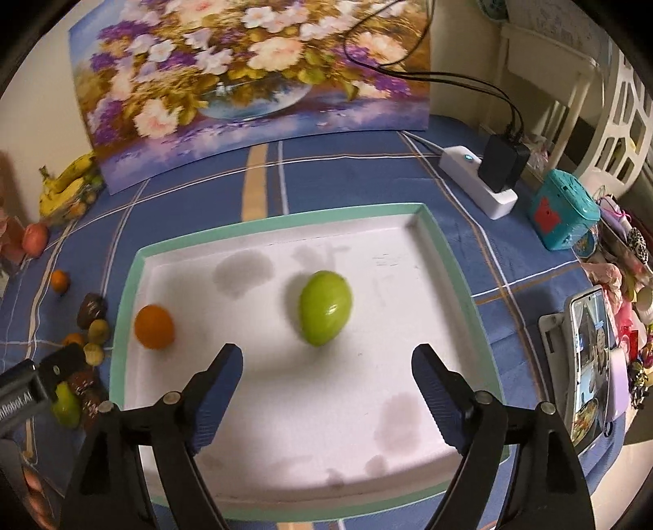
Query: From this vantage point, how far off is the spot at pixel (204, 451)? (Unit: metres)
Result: 0.138 m
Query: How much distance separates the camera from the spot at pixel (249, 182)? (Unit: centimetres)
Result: 27.6 cm
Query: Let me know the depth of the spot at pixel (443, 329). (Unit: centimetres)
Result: 18.2 cm
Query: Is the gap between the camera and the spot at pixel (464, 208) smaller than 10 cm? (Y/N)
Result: N
